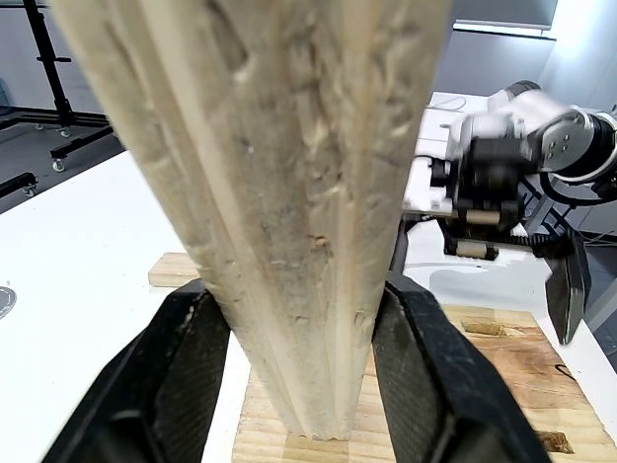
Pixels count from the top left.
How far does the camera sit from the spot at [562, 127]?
25.8 centimeters.
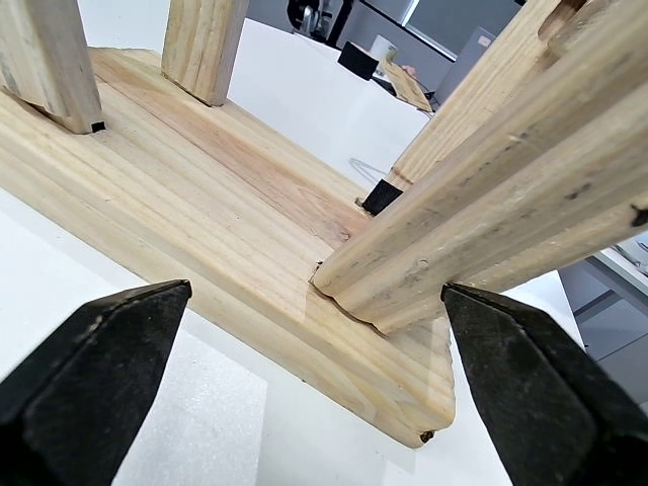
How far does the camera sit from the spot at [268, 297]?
11.8 centimeters.
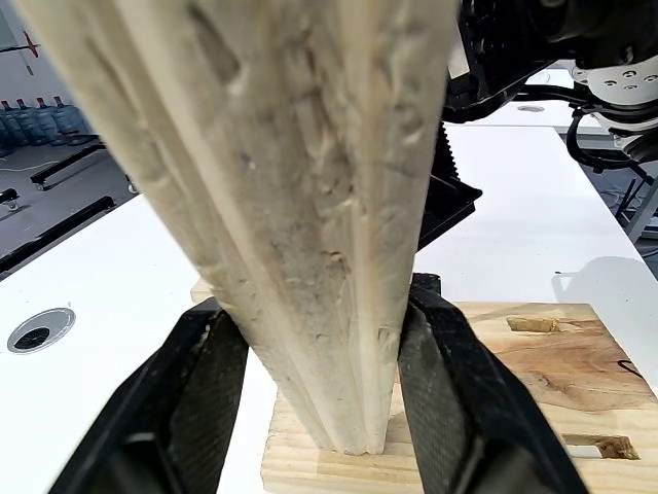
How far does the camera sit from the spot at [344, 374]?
8.5 centimeters.
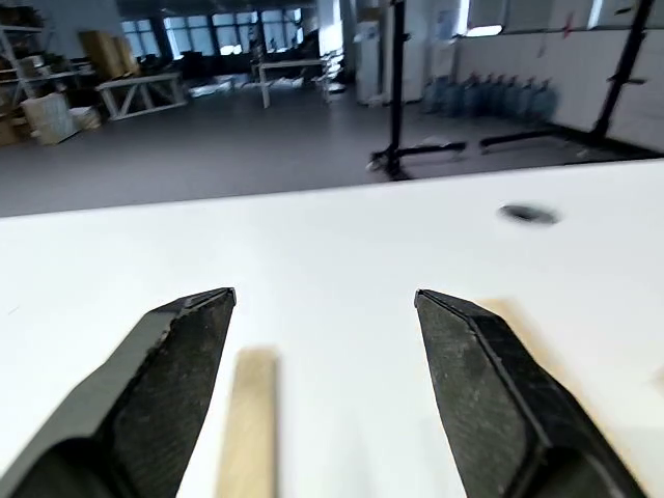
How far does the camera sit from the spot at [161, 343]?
6.3 centimeters.
